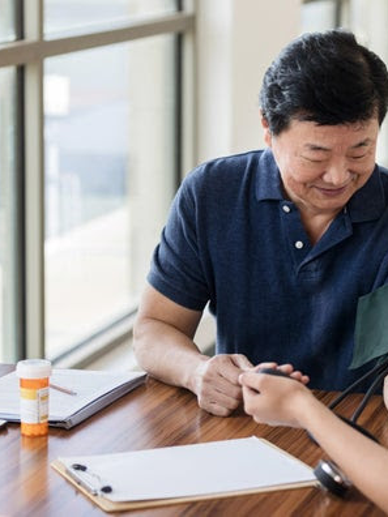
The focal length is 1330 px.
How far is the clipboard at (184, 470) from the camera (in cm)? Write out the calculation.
Edges: (74, 486), (302, 461)
Real span ≈ 29.5 cm
Apparent span = √((302 - 74)² + (486 - 461)²) = 229 px
Depth = focal length × real span / apparent span = 1330 × 29.5 / 229 = 171.3 cm
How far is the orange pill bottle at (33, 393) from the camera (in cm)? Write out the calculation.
Edges: (33, 359), (33, 436)
Real span ≈ 10.8 cm
Apparent span = 436 - 359 = 77 px
Depth = focal length × real span / apparent span = 1330 × 10.8 / 77 = 186.5 cm
